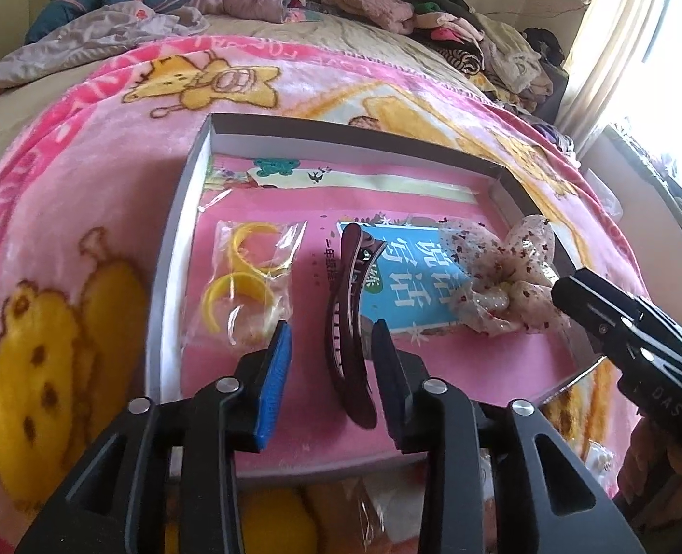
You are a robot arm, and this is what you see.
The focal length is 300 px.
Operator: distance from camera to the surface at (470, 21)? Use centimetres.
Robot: About 108.7 centimetres from the camera.
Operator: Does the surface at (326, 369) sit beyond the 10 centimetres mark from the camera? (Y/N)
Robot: Y
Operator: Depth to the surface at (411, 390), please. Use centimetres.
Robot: Maybe 7.9 centimetres.
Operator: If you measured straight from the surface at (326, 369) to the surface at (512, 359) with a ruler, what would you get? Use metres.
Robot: Around 0.133 metres.
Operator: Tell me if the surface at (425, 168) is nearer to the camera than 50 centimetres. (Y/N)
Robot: Y
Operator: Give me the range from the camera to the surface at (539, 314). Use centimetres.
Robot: 16.1 centimetres, roughly.
